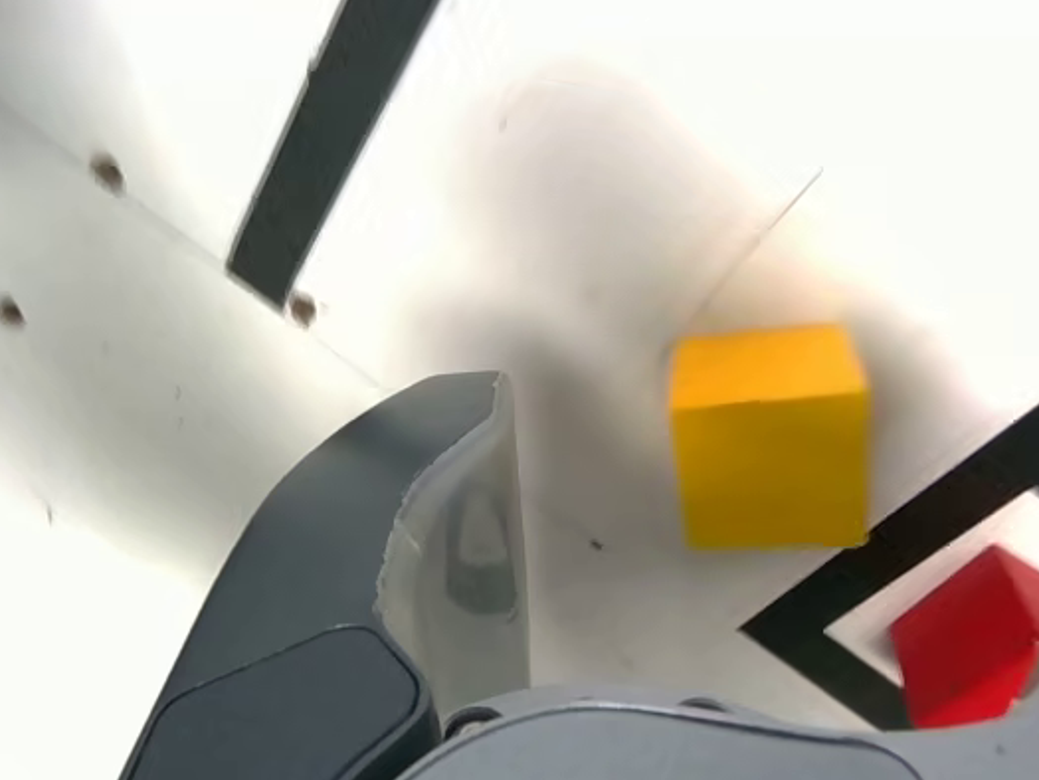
Suppose the red cube at <970, 640> gets carried past the yellow cube at <768, 402> to its far side. Would it go right or left across the image? Left
Seen from behind a backlit sign showing this photo, does the yellow cube at <768, 402> appear to the left or right of the red cube at <970, 640>? Right
With image rows numbered from the top starting at zero, is the row number of the red cube at <970, 640> larger than that of the yellow cube at <768, 402>? Yes
